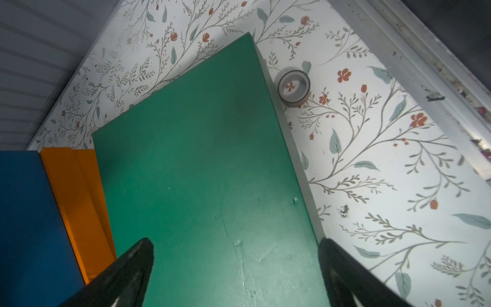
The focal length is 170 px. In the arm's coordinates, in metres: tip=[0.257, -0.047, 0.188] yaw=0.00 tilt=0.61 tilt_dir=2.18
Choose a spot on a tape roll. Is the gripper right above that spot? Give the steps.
Tape roll: pixel (294, 86)
Where the gripper would land: (268, 209)
Offset right in the picture ~ 0.017 m
Offset up in the picture ~ 0.144 m
Picture right, in the arm's axes = (cos(yaw), sin(yaw)) = (cos(0.00), sin(0.00)) = (1.000, 0.000)
Picture up, in the arm's axes = (-sin(yaw), cos(yaw)) = (0.000, 1.000)
Move = offset right * picture right + offset up * picture up = 0.017 * (1.000, 0.000) + 0.144 * (0.000, 1.000) = (0.017, 0.144) m
New position = tip + move = (0.257, -0.047) + (0.017, 0.144) = (0.274, 0.097) m
Distance to move = sqrt(0.017**2 + 0.144**2) = 0.145 m
Lined up (within 0.02 m)? 0.145 >= 0.02, so no
